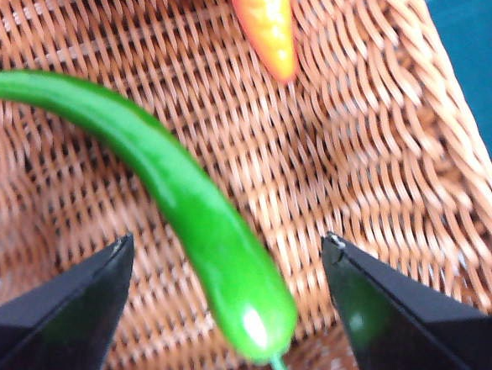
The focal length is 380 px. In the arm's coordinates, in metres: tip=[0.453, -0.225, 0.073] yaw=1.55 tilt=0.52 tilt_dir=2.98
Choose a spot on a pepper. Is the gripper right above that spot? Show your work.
Pepper: pixel (181, 188)
Spot straight below the gripper: (227, 244)
Error right in the picture ≈ -0.016 m
Error up in the picture ≈ 0.021 m
Picture right, in the arm's axes = (cos(yaw), sin(yaw)) = (cos(1.55), sin(1.55)) = (0.021, 1.000)
Picture up, in the arm's axes = (-sin(yaw), cos(yaw)) = (-1.000, 0.021)
Move = error right × picture right + error up × picture up = -0.016 × (0.021, 1.000) + 0.021 × (-1.000, 0.021) = (-0.021, -0.016) m
Target = tip + move = (0.453, -0.225) + (-0.021, -0.016) = (0.432, -0.241) m
Distance to move = √((-0.021)² + (-0.016)²) = 0.026 m
Lined up (within 0.02 m)? 0.026 ≥ 0.02, so no
